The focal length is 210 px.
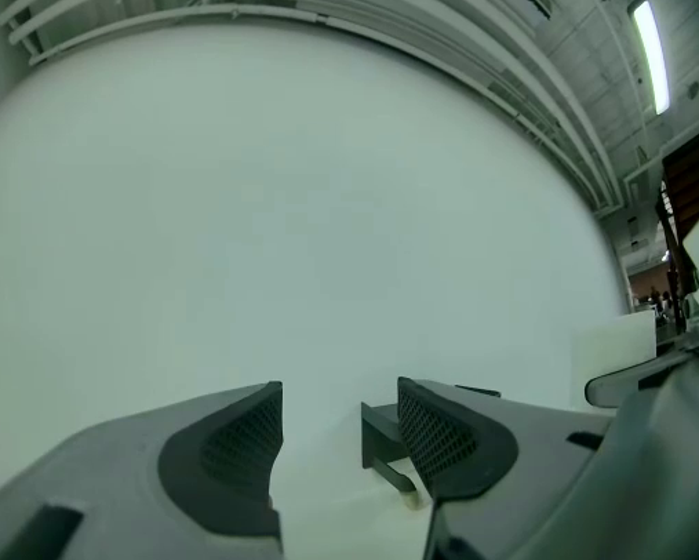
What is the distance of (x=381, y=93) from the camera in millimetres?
548

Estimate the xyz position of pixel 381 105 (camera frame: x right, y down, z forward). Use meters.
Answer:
(0.103, -0.520, 0.512)

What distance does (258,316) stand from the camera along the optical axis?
238 mm

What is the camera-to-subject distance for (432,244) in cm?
36.8

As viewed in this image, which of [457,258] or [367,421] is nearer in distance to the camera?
[367,421]

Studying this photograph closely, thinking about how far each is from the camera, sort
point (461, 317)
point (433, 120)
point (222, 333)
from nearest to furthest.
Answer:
point (222, 333), point (461, 317), point (433, 120)

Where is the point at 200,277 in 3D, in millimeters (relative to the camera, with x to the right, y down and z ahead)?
(-190, -2, 230)

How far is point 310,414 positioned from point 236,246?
0.779 feet

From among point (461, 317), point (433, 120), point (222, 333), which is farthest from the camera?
point (433, 120)

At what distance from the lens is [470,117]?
0.772 meters

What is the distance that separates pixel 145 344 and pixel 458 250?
0.528 m

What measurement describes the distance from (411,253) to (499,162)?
74.8cm

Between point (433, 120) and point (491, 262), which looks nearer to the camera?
point (491, 262)

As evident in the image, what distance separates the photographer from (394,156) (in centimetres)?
43.0

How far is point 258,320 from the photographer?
0.237m

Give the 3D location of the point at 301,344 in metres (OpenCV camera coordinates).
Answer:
(-0.058, 0.079, 0.245)

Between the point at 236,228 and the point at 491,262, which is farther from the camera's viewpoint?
the point at 491,262

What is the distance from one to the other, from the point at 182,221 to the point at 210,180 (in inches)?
3.33

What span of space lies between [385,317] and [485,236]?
350 millimetres

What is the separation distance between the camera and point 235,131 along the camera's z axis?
0.316 m

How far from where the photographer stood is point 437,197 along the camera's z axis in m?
0.425

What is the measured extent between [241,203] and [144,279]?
0.175m

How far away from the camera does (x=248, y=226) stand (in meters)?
0.268
